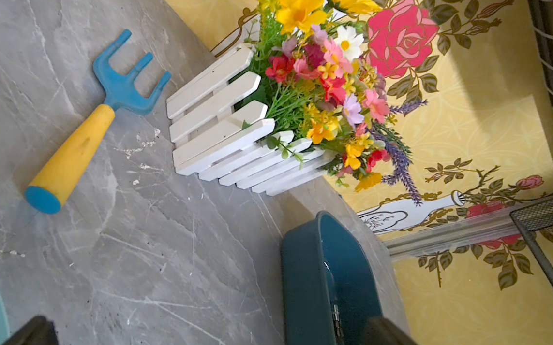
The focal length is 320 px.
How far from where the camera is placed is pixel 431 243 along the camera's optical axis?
3.128 ft

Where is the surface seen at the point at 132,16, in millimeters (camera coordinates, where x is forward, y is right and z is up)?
(355, -173, 177)

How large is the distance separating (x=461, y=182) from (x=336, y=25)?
2.070 feet

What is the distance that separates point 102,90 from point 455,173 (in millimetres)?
754

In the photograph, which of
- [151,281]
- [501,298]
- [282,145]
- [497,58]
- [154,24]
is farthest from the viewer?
[501,298]

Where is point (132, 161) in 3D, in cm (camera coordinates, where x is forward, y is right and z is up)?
(28.1, -13.4, 0.9)

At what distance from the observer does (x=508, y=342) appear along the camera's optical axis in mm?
805

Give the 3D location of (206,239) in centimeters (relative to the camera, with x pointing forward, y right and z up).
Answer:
(33.7, -7.5, -6.6)

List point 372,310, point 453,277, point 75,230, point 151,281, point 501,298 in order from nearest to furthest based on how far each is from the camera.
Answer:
point 75,230 → point 151,281 → point 372,310 → point 501,298 → point 453,277

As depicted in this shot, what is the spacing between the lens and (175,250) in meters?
0.293

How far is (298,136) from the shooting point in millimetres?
340

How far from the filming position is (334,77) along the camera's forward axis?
261 millimetres

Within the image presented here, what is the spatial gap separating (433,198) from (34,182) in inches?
33.65

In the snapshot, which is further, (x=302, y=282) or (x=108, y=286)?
(x=302, y=282)

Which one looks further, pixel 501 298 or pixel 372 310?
pixel 501 298

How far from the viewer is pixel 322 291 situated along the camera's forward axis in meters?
0.381

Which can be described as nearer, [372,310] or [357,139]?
[357,139]

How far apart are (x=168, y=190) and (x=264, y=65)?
0.482ft

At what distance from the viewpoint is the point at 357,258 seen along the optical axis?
540mm

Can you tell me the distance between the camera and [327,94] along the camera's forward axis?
253 mm

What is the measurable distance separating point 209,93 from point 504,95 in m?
0.561

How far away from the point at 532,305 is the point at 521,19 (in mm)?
558

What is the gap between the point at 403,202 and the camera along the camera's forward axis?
34.35 inches
